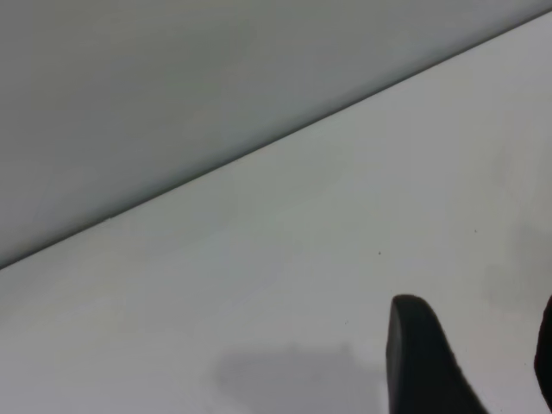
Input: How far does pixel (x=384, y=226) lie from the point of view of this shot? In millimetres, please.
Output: 411 mm
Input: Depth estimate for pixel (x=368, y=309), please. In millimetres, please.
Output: 389 mm
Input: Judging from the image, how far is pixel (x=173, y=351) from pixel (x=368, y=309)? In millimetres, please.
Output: 146 mm
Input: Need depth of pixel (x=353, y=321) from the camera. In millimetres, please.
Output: 387 mm
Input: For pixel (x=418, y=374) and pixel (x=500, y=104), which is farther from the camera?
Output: Pixel (x=500, y=104)
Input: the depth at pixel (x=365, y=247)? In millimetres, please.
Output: 406 mm
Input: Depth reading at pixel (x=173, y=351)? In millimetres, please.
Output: 388 mm
